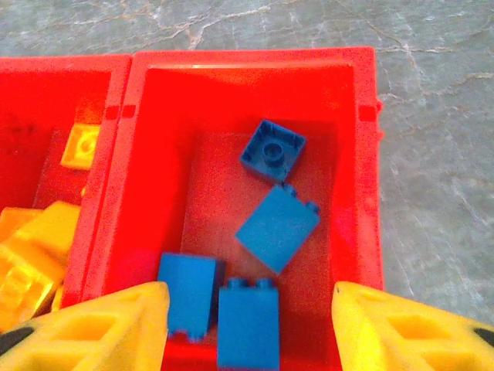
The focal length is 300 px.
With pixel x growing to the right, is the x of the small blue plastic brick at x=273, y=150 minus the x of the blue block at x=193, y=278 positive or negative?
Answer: positive
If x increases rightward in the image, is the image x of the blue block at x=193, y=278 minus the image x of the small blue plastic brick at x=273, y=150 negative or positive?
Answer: negative
